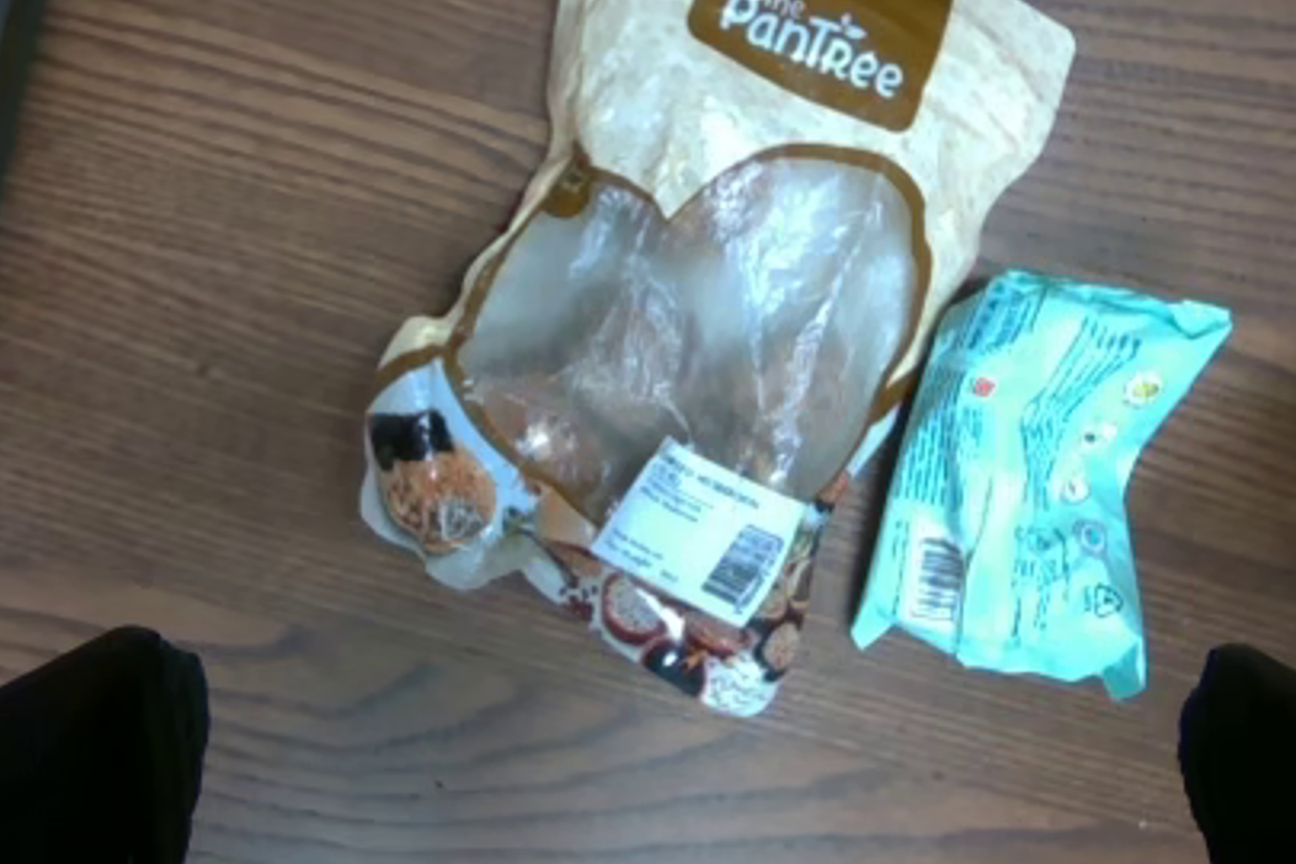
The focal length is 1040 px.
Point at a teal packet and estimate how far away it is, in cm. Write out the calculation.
Location: (1060, 369)
Edge pixels: (995, 667), (1087, 287)
Size in pixels = sqrt((1087 - 995)^2 + (667 - 287)^2) = 391 px
True size ≈ 11.0 cm
Distance from the camera = focal length * true size / size in pixels = 1040 * 11.0 / 391 = 29.3 cm
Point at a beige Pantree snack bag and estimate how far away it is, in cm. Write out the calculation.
Location: (628, 417)
Edge pixels: (529, 191), (911, 371)
Size in pixels = sqrt((911 - 529)^2 + (371 - 191)^2) = 422 px
True size ≈ 11.9 cm
Distance from the camera = focal length * true size / size in pixels = 1040 * 11.9 / 422 = 29.3 cm
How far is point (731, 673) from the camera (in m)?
0.294
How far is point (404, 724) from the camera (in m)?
0.302
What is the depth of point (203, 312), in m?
0.299
